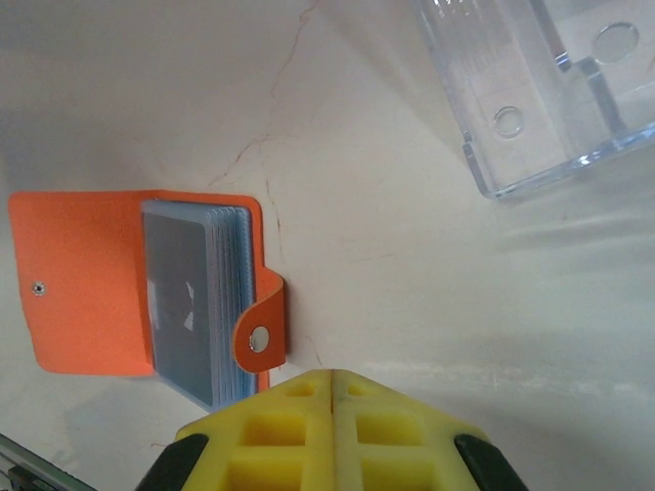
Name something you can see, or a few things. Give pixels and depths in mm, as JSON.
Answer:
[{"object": "card holder", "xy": [92, 286], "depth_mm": 208}, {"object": "dark card", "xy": [182, 292], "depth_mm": 186}]

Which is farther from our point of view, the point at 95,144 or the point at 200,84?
the point at 95,144

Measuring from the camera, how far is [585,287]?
0.340 ft

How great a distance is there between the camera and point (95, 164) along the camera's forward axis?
0.242 metres

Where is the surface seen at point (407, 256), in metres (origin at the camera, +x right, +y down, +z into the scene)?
(0.027, 0.003, 0.132)

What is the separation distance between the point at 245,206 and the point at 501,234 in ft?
0.338

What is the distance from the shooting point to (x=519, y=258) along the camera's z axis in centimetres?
11.2

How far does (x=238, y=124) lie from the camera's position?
0.166m

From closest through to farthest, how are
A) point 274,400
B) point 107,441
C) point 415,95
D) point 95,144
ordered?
point 274,400 → point 415,95 → point 95,144 → point 107,441

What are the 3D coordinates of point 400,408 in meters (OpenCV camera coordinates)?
(0.014, 0.029, 0.072)

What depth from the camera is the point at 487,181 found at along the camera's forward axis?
113 mm

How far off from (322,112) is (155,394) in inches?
8.15

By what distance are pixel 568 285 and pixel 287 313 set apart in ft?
0.342

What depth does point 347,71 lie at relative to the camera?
13.3 cm

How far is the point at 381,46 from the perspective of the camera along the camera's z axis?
0.125 metres

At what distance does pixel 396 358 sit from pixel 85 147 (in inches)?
8.90

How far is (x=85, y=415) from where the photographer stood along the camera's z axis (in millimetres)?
327

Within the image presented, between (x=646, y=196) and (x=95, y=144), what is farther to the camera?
(x=95, y=144)
